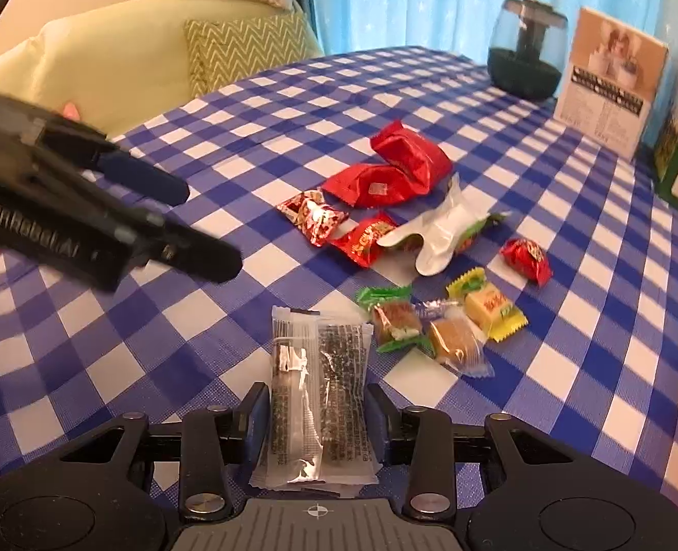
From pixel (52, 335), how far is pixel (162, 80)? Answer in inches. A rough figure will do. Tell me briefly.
Around 47 inches.
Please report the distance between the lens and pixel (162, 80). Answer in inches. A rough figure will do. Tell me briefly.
42 inches, roughly.
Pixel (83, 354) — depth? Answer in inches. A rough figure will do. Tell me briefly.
7 inches, roughly.
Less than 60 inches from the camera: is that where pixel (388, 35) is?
Yes
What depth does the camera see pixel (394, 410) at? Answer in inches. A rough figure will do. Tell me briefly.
Close to 4 inches.
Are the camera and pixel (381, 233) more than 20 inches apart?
No
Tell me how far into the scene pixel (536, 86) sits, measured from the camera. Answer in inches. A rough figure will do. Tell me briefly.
Looks like 19 inches.
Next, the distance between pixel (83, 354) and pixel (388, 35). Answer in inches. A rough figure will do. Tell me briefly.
Straight line: 50 inches.
